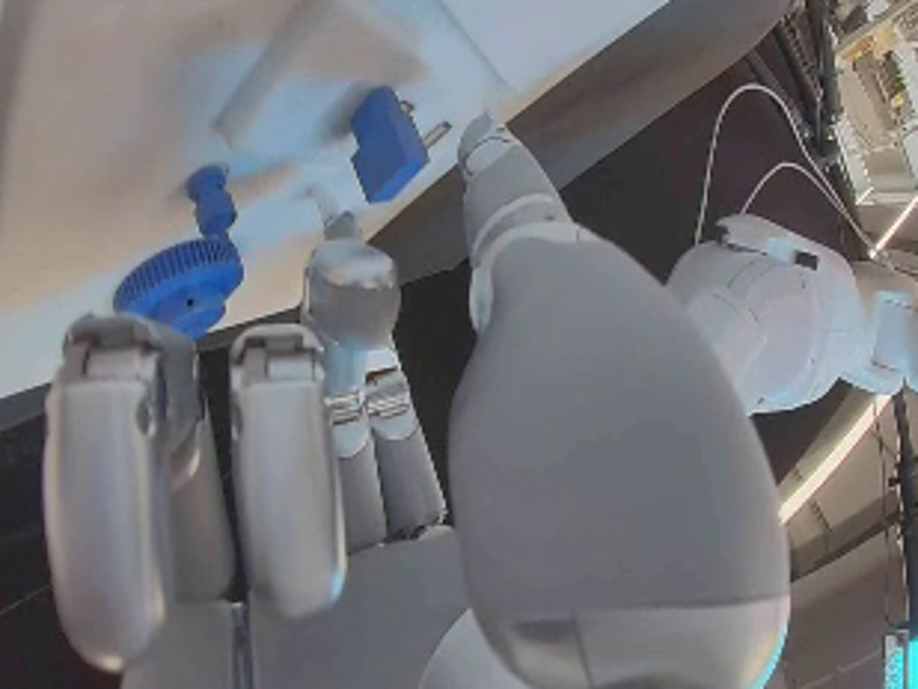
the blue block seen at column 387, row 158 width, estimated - 0.022 m
